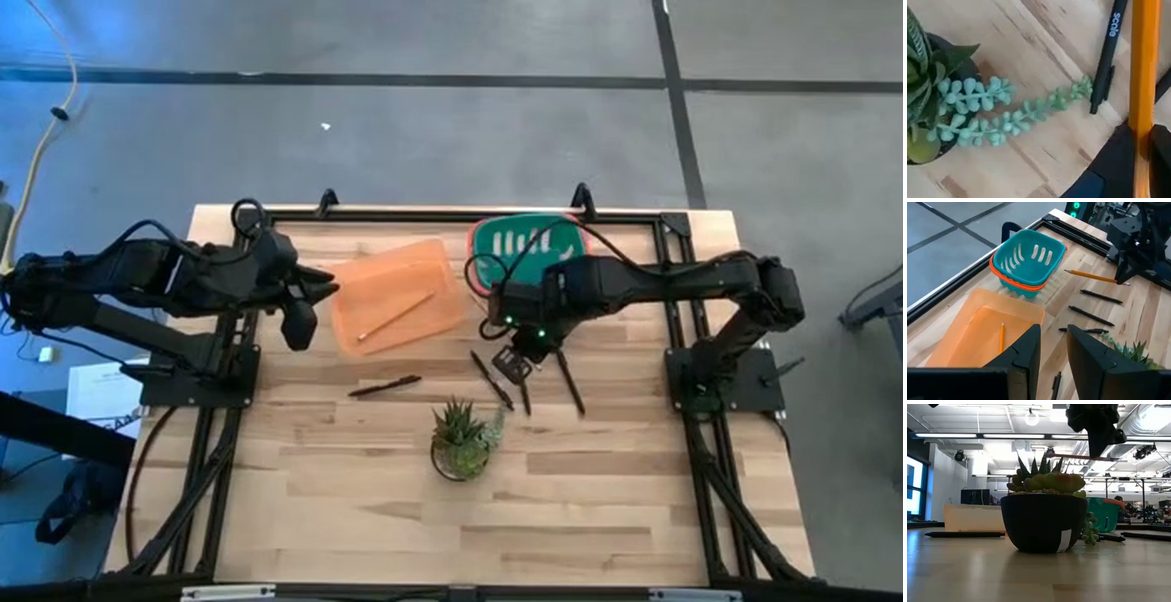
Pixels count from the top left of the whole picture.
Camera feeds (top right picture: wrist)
the spot at pixel (944, 45) depth (from camera) ... 0.253 m
distance from camera to the spot at pixel (949, 188) ... 0.347 m
nearest to cam (the spot at pixel (1149, 9)|the spot at pixel (1073, 83)) ... the spot at pixel (1149, 9)
lens-to-spot at pixel (916, 9) distance ... 0.314 m
